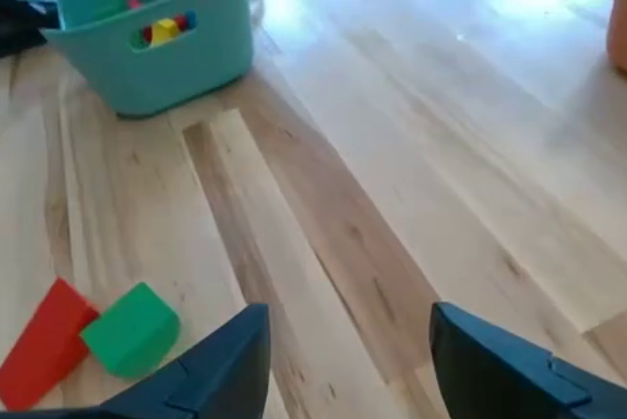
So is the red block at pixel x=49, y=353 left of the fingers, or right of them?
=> left
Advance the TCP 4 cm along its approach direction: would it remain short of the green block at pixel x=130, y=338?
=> yes
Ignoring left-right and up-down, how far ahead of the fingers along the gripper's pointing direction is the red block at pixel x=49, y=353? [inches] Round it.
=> ~3 in
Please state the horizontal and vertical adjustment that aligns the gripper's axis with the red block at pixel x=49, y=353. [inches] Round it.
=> left: 6 in, then down: 3 in
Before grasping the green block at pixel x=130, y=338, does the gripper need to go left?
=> yes
